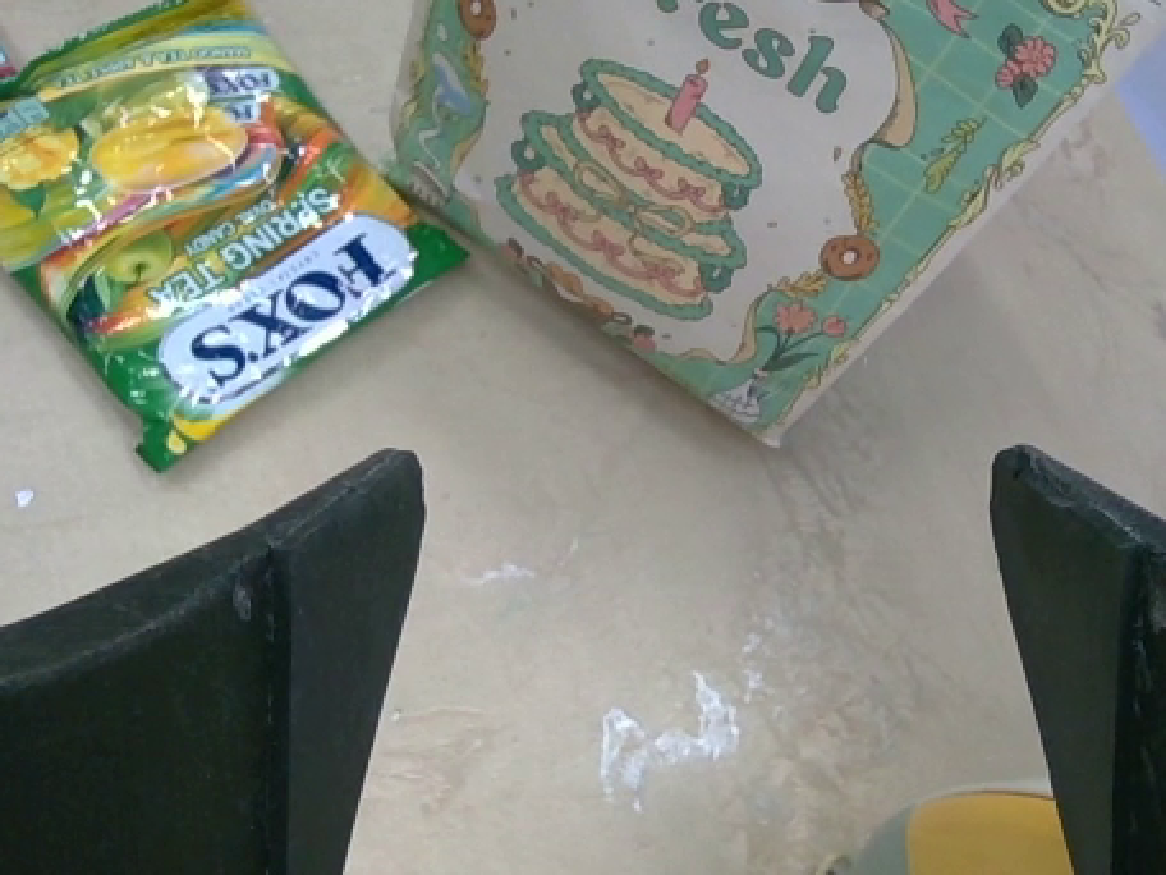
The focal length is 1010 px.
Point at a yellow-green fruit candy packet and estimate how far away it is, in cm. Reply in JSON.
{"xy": [159, 175], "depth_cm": 36.0}
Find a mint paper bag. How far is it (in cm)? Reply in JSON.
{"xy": [773, 1], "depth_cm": 28.6}
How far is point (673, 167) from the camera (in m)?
0.335
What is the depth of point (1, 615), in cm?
32.1
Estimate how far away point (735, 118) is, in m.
0.316
